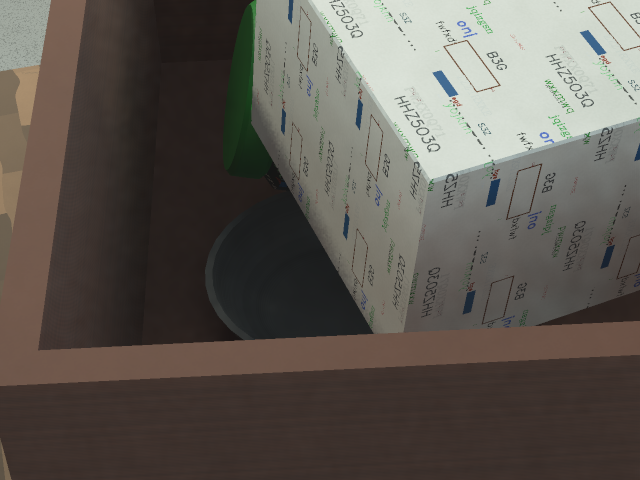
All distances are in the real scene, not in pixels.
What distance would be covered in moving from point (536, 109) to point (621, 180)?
4.0cm

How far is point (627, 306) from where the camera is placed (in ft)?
2.111

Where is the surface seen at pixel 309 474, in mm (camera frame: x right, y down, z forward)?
(-3, 64, 425)

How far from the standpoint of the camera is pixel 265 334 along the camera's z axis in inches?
24.80

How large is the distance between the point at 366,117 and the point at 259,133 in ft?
0.355

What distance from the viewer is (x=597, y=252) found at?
50.1 centimetres

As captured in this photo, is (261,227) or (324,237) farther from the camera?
(261,227)

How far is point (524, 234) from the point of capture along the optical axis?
0.475 m

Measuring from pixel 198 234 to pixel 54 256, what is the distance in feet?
0.816

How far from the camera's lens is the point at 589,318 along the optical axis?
63.9 centimetres

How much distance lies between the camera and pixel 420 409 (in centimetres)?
40.8

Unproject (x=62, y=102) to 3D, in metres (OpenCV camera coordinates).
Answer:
(-0.080, -0.043, 0.484)

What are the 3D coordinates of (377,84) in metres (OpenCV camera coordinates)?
(0.017, -0.046, 0.459)

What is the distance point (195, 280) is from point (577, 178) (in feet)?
0.790

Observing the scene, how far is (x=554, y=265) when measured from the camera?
49.6cm

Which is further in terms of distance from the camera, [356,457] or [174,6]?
[174,6]

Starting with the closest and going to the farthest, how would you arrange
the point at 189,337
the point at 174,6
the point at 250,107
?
1. the point at 250,107
2. the point at 189,337
3. the point at 174,6

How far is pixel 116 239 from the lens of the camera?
57.4cm

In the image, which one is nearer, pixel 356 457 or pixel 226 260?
pixel 356 457

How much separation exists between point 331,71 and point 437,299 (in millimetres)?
78

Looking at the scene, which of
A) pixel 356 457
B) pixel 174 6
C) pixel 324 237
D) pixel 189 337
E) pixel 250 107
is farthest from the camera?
pixel 174 6

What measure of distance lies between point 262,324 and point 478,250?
0.598 ft

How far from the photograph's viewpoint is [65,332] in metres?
0.450
